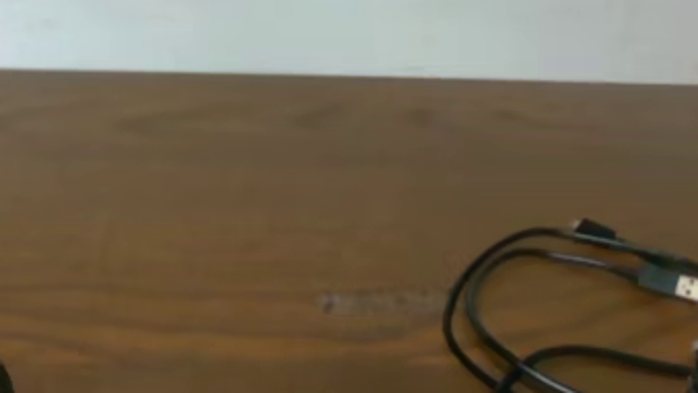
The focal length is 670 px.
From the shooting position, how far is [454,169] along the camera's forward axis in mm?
483

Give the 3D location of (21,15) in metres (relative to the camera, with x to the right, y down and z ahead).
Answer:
(-0.287, -0.159, 0.574)

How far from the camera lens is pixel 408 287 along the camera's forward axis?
374 mm

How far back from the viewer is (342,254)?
396 millimetres

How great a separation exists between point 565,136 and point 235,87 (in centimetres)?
28.1

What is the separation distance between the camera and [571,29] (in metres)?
0.60

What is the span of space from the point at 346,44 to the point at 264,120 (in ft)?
0.39

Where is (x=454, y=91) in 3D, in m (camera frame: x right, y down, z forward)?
(0.093, -0.094, 0.599)

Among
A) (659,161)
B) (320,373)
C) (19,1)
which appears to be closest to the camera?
(320,373)

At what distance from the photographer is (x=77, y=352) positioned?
32.1cm

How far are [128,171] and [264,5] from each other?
0.21m

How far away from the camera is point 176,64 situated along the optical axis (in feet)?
1.98

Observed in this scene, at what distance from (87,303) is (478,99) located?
0.38m

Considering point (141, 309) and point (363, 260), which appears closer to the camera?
point (141, 309)

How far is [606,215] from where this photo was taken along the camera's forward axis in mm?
443

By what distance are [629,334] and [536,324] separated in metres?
0.05

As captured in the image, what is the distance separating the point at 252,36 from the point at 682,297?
402mm

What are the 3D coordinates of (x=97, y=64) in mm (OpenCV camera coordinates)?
(-229, -120, 601)

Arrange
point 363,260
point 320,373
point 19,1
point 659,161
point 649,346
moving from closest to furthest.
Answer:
point 320,373 < point 649,346 < point 363,260 < point 659,161 < point 19,1

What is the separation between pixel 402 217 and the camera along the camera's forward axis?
1.417 feet

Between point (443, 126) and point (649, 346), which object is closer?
point (649, 346)

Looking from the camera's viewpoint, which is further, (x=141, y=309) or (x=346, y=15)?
(x=346, y=15)

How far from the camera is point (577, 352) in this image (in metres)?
0.34
